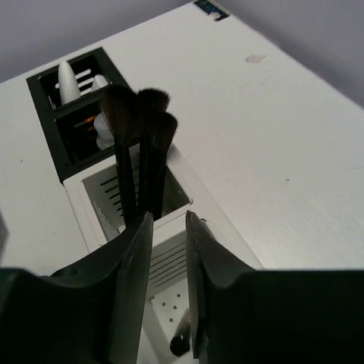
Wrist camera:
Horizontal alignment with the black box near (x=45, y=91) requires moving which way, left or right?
left
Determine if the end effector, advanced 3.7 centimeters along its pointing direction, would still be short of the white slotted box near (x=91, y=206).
Yes
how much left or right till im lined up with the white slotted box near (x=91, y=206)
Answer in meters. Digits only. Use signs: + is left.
0.071
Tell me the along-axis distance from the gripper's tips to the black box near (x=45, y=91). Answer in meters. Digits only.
0.245
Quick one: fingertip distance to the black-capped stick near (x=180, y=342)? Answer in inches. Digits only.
3.8
